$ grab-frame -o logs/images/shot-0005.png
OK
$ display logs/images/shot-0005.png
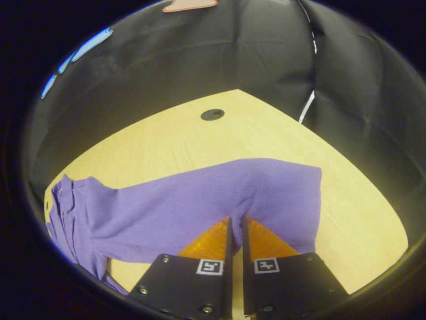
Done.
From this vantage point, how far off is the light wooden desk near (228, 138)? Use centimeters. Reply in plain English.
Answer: The depth is 22.1 cm.
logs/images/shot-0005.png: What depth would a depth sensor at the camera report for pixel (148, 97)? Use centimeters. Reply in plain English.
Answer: Estimated at 35.5 cm.
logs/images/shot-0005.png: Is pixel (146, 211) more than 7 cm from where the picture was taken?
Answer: Yes.
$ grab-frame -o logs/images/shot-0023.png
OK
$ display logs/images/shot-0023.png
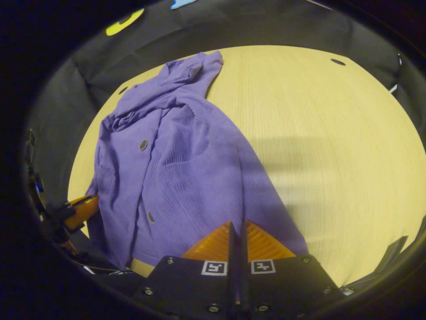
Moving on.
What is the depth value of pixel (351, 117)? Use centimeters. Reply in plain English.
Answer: Close to 13.4 cm.
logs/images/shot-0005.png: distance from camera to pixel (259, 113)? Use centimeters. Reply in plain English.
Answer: 26.1 cm or so.
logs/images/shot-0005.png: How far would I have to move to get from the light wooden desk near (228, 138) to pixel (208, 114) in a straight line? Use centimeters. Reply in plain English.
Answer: About 10.8 cm, straight-line.
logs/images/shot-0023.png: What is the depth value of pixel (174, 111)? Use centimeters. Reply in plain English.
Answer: Approximately 22.5 cm.
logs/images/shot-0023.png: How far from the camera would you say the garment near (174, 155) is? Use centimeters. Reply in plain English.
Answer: It's about 17.4 cm away.
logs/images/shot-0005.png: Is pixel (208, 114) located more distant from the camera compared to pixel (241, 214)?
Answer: Yes.
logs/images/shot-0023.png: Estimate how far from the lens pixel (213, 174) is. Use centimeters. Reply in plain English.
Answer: It's 15.2 cm away.
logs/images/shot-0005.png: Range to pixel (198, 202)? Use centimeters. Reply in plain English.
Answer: Around 15.2 cm.
